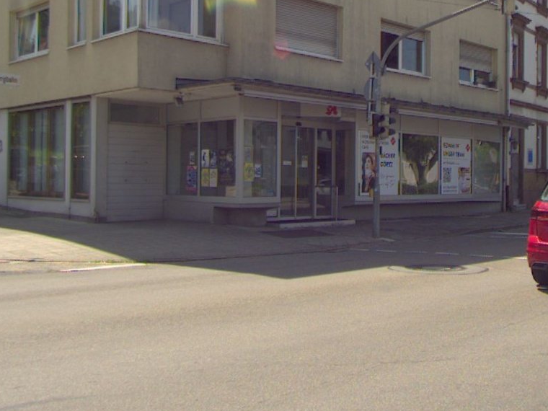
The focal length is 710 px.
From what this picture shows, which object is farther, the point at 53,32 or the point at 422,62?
the point at 422,62

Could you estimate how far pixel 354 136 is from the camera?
64.4 ft

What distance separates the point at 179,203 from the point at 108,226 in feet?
8.97

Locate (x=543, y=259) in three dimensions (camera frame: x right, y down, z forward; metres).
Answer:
(3.06, 0.58, 7.92)

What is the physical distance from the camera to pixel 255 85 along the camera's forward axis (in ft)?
51.8

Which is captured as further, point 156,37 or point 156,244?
point 156,37

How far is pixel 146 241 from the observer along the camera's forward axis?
46.4 feet

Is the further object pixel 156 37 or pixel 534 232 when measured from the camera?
pixel 156 37

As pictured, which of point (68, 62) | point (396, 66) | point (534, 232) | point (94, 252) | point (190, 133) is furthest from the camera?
point (396, 66)

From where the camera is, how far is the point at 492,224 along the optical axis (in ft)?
65.7

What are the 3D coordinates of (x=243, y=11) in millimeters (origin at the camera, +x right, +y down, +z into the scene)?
(-726, -4530, 17057)

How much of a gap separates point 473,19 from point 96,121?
13.8 m

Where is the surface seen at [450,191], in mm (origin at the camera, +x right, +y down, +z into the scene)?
(5732, -435, 22750)

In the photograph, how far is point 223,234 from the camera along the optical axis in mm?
15408

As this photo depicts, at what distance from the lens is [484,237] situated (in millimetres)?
15345

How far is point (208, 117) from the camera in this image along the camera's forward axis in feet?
65.8

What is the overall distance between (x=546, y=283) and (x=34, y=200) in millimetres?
14945

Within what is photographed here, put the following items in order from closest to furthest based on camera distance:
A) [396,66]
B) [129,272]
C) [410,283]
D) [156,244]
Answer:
[410,283]
[129,272]
[156,244]
[396,66]

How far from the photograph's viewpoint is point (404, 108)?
19.4 metres

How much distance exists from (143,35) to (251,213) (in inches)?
190

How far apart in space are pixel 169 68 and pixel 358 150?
5.96 meters

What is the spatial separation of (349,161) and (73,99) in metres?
7.43

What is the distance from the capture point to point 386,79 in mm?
20905
